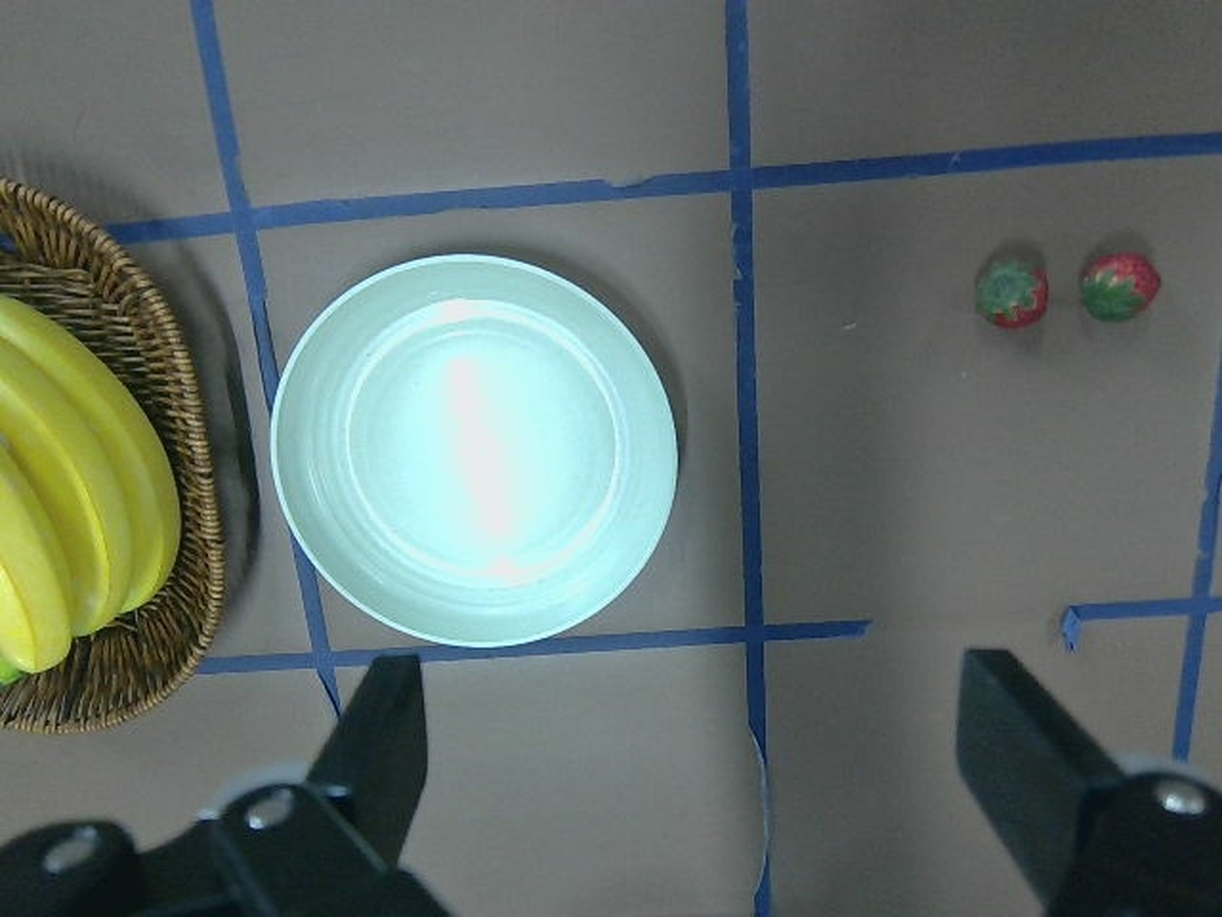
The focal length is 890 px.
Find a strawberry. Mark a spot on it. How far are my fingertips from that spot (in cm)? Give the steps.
Where the fingertips would meet: pixel (689, 672), depth ≈ 15.9 cm
Strawberry: pixel (1121, 281), depth ≈ 40.5 cm
Forward = object depth − fingertip depth = 40.5 − 15.9 = 24.6 cm
Right of the fingertips ≈ 21.4 cm
Down from the fingertips ≈ -11.8 cm
Total distance = √(forward² + right² + down²) = √(24.6² + 21.4² + (-11.8)²) = 34.7 cm
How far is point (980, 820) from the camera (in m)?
0.520
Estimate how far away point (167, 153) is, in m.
0.420
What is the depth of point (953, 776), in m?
0.512
